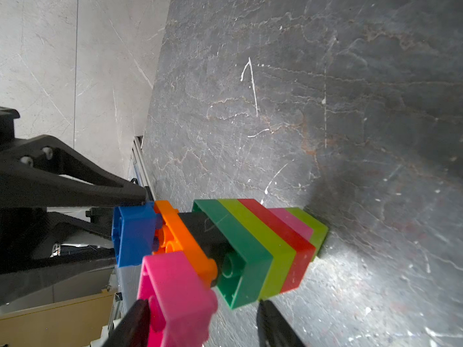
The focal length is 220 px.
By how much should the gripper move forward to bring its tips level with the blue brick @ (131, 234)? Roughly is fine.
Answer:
4 cm ahead.
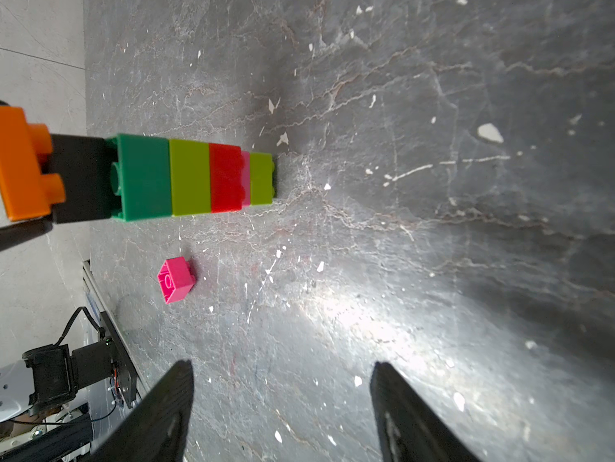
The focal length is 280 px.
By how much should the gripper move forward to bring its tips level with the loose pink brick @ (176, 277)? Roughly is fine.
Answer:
15 cm ahead.
